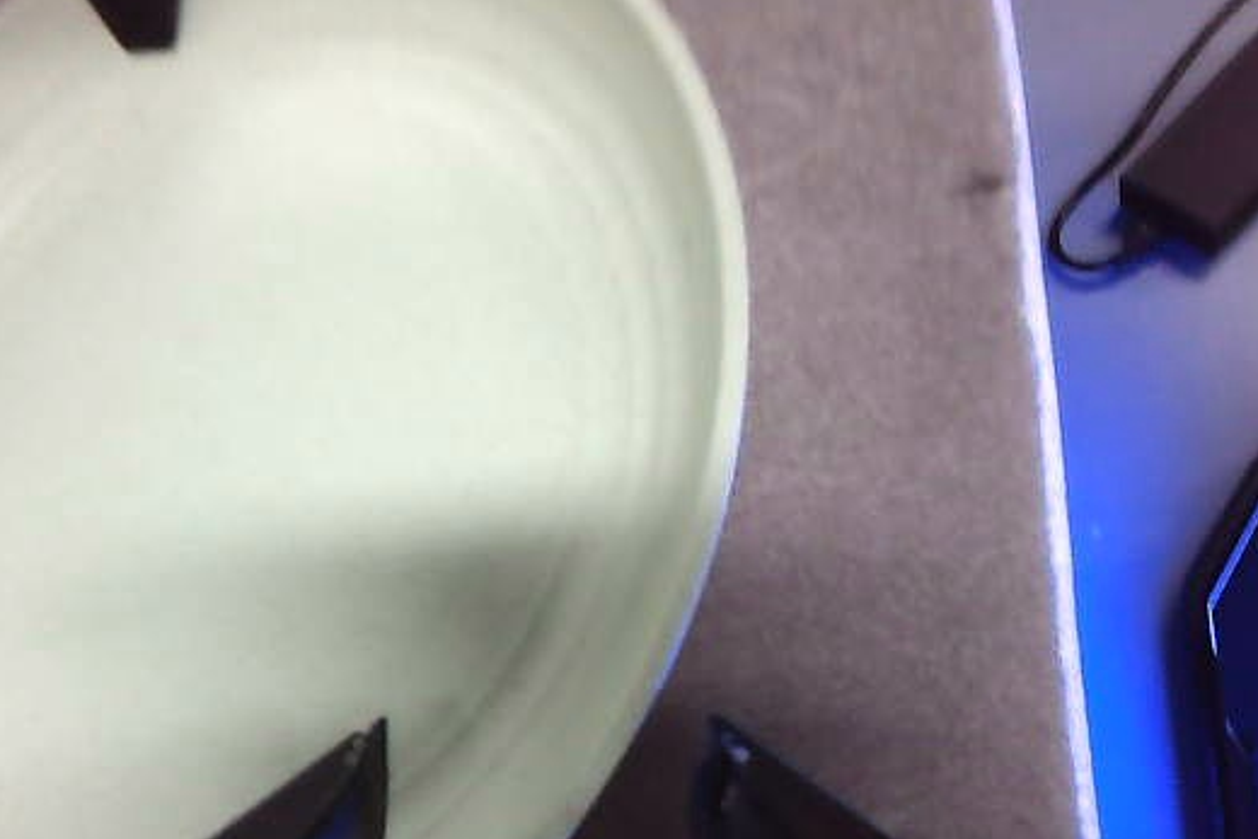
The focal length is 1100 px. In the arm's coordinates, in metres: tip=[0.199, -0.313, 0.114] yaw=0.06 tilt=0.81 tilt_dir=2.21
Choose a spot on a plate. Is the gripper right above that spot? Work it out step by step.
Plate: pixel (238, 438)
Where the gripper would land: (593, 765)
Offset right in the image ~ -0.083 m
Offset up in the image ~ 0.067 m
Image right, in the arm's axes = (cos(yaw), sin(yaw)) = (cos(0.06), sin(0.06)) = (0.998, 0.060)
Image up, in the arm's axes = (-sin(yaw), cos(yaw)) = (-0.060, 0.998)
Move = offset right * image right + offset up * image up = -0.083 * (0.998, 0.060) + 0.067 * (-0.060, 0.998) = (-0.087, 0.062) m
New position = tip + move = (0.199, -0.313) + (-0.087, 0.062) = (0.112, -0.251) m
Distance to move = sqrt((-0.087)**2 + 0.062**2) = 0.107 m
Lined up (within 0.02 m)? 0.107 >= 0.02, so no
